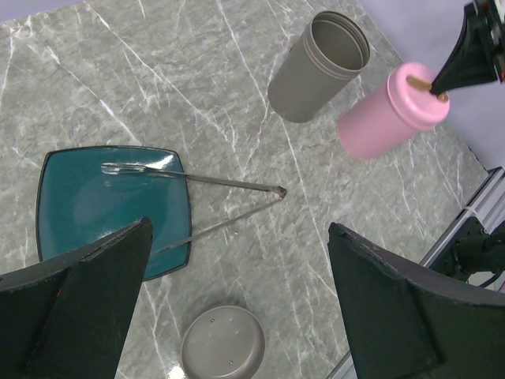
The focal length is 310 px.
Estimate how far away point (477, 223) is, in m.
0.650
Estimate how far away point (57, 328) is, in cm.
7.9
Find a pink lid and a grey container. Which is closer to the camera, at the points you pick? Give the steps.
Pink lid: at (416, 106), depth ≈ 44.8 cm
Grey container: at (330, 49), depth ≈ 51.3 cm
Depths: 44.8 < 51.3
Closer: pink lid
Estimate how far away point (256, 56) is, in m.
0.583
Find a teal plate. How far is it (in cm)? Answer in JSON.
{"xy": [84, 204], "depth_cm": 39.9}
